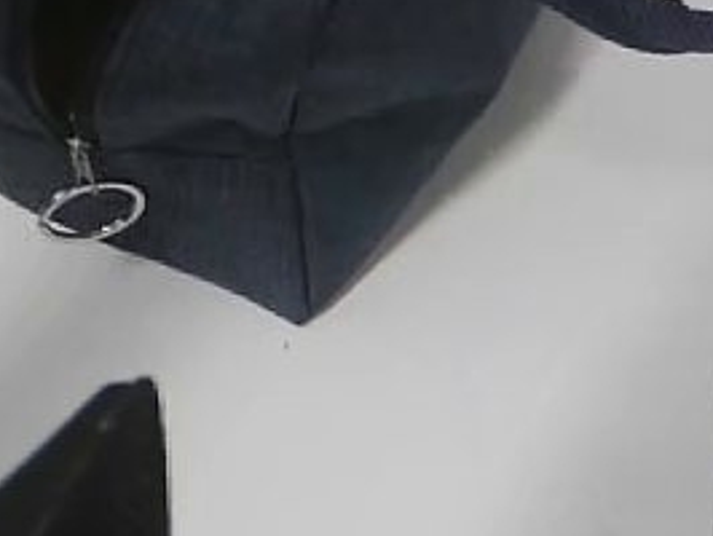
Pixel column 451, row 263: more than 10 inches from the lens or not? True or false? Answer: true
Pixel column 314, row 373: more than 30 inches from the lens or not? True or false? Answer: false
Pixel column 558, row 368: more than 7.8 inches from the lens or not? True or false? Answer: true
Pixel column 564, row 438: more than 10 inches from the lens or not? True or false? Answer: true
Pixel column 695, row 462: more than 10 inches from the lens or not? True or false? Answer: true
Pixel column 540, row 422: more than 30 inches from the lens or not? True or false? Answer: false
